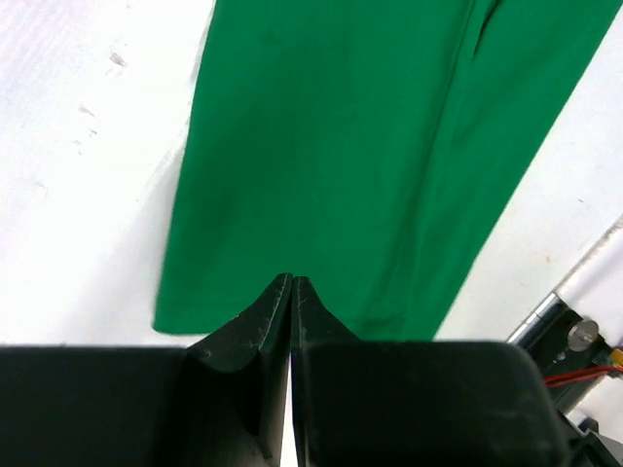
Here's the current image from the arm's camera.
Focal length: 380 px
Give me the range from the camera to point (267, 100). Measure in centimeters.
Looks like 20 cm.
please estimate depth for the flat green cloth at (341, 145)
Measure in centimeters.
22 cm.
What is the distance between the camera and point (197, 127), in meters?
Around 0.20 m.
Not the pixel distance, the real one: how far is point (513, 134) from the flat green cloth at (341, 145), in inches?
It comes to 4 in.
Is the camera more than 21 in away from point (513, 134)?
no
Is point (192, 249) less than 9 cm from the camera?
no
